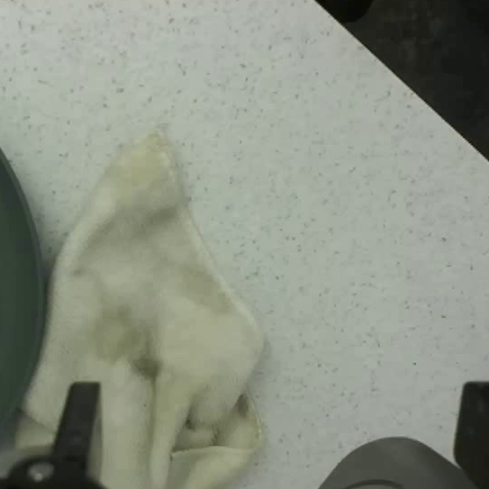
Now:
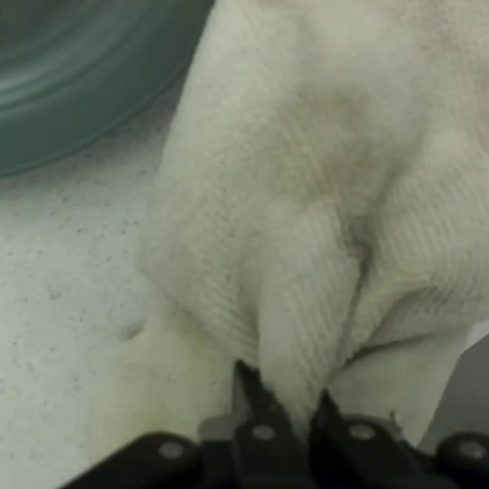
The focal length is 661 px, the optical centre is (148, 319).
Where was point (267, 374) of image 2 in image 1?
moved
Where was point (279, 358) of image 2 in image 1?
moved
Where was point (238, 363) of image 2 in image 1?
moved
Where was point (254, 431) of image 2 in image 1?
on the gripper
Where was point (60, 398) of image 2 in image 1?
out of view
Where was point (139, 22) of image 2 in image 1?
out of view
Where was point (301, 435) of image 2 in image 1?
on the gripper
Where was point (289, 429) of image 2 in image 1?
on the gripper
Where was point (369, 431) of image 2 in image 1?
on the gripper
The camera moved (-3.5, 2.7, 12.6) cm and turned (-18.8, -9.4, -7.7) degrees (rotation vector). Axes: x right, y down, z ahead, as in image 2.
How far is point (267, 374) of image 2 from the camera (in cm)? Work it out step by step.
Match in image 1: it moved, so can't triangulate
Depth ≈ 15.2 cm
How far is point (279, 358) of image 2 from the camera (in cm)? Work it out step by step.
Match in image 1: it moved, so can't triangulate
Depth ≈ 14.5 cm
